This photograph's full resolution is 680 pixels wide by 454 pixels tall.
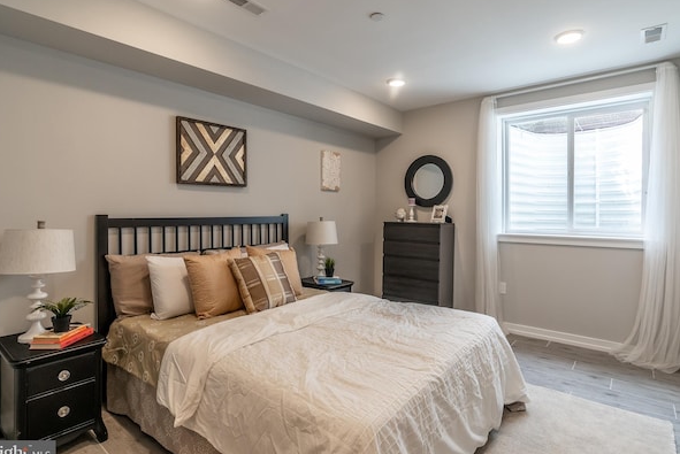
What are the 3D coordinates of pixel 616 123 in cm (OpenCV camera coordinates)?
(259, -97, 339)

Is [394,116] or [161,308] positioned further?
[394,116]

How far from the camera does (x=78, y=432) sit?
6.37 ft

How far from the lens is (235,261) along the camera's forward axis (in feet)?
8.20

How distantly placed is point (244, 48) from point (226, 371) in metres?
2.29

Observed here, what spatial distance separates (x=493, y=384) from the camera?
6.39 ft

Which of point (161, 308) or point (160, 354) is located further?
point (161, 308)

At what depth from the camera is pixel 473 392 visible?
5.79 feet

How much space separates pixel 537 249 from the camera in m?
3.70

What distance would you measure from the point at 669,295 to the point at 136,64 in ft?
14.3

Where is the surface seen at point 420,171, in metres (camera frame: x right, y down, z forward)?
(0.98, -0.68, 4.45)

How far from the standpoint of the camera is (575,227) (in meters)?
3.61

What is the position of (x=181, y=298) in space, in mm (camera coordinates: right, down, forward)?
(-1008, 452, 2345)

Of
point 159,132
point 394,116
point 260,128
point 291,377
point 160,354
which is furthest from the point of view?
point 394,116

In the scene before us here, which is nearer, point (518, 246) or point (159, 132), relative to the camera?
point (159, 132)

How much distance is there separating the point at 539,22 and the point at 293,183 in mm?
2418

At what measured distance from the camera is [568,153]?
3.63m

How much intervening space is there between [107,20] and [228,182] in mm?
1363

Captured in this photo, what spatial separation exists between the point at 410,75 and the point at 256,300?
2.42 meters

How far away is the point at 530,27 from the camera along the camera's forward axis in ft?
8.09

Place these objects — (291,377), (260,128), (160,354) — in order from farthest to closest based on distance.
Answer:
(260,128) > (160,354) > (291,377)

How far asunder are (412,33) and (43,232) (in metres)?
2.57

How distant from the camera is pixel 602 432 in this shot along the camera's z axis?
210 cm
